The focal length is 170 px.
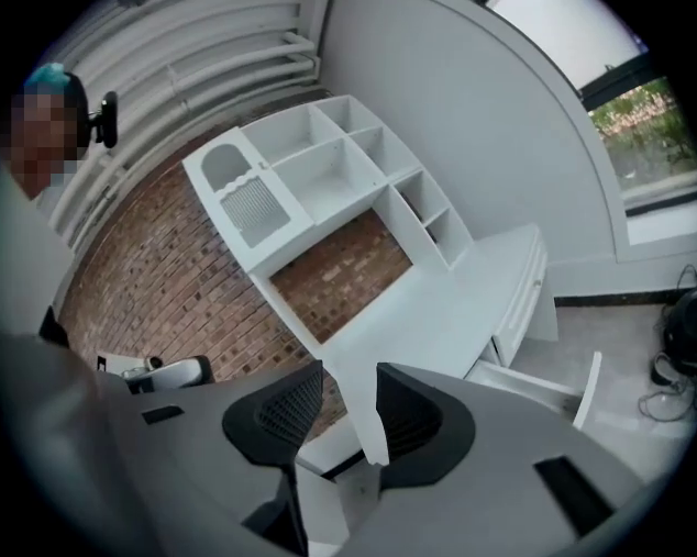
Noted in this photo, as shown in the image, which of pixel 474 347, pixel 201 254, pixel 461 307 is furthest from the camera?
pixel 201 254

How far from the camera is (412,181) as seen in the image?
0.826m

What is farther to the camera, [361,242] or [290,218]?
[361,242]

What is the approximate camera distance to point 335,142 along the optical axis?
0.652m

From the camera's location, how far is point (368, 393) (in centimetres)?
41.1

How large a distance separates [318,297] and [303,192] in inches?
22.14

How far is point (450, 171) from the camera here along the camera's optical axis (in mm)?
886

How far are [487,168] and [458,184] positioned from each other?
0.221 metres

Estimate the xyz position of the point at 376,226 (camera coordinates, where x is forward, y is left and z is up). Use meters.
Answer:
(0.979, -0.171, 0.315)

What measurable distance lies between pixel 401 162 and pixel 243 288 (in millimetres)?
1090

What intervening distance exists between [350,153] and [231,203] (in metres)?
0.582

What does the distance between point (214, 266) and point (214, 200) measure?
0.392 meters

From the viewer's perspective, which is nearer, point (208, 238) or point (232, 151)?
point (232, 151)

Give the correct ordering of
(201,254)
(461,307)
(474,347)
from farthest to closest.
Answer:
(201,254)
(461,307)
(474,347)

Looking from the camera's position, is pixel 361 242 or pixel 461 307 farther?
pixel 361 242

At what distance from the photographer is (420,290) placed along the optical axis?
2.465 feet

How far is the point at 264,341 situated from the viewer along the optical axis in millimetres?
770

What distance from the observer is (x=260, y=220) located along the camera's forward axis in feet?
2.259

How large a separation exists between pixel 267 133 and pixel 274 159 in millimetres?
158

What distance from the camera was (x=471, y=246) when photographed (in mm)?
777

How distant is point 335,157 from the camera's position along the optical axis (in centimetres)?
76.6

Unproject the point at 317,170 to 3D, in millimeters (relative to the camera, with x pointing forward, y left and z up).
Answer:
(774, 164, 564)

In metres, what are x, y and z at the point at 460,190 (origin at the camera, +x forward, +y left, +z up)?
(0.919, -0.750, 0.594)
